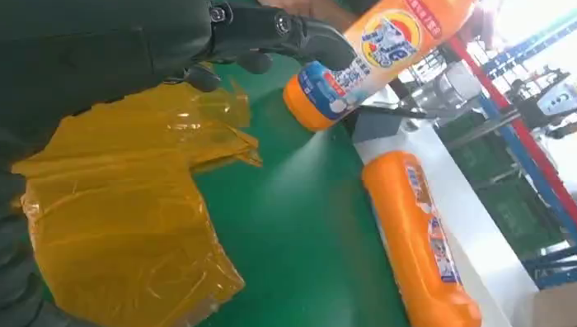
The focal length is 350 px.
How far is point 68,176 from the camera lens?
22.6 centimetres

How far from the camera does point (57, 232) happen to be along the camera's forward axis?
20.5 cm

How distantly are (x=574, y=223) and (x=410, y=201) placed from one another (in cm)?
160.7

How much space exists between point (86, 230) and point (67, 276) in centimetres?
3.0

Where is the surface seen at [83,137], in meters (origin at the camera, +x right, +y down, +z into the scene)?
(-0.148, -0.019, 0.248)

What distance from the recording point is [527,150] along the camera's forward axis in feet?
5.50

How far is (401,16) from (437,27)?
1.57 inches

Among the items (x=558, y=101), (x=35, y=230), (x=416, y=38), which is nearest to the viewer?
(x=35, y=230)

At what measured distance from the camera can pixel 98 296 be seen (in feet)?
0.67

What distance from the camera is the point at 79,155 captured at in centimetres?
23.9

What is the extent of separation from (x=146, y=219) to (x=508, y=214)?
199.2cm

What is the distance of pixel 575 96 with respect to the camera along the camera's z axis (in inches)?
98.04

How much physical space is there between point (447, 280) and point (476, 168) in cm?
166.6

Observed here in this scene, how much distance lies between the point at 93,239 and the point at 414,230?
1.141ft

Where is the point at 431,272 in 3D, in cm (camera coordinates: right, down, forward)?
(16.2, 12.4, 40.9)

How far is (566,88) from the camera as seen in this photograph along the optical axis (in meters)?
2.50

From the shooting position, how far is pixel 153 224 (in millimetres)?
253

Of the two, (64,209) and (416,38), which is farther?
(416,38)

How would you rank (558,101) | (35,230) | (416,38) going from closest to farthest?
(35,230), (416,38), (558,101)

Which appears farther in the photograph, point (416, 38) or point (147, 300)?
point (416, 38)

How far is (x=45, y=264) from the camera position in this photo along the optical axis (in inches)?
7.63

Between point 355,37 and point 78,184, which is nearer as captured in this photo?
point 78,184

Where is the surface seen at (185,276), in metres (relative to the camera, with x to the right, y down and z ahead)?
(-0.074, 0.081, 0.251)
